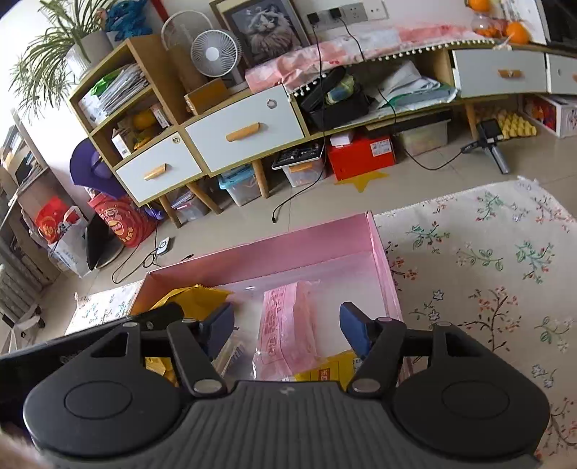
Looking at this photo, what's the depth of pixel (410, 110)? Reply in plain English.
Roughly 708 mm.
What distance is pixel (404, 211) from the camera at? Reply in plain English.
Somewhere near 266 mm.
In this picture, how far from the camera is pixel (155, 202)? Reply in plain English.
Looks like 1137 mm.
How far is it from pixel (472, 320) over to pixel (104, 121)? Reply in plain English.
It comes to 1184 mm.
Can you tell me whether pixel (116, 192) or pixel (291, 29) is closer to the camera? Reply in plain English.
Pixel (291, 29) is the nearer one.
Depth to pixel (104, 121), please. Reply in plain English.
Around 787 mm.
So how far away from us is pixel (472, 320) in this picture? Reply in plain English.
About 158 mm from the camera.
